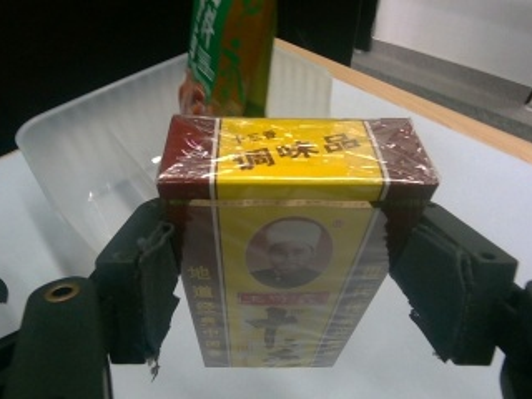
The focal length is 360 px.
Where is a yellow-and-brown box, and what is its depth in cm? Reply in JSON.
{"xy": [295, 195], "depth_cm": 6.9}
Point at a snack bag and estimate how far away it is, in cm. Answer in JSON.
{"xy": [233, 24], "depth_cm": 21.6}
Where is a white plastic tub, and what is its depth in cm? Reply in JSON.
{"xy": [92, 143], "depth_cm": 32.8}
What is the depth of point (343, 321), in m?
0.11
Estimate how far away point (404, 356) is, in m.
0.23
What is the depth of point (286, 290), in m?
0.09
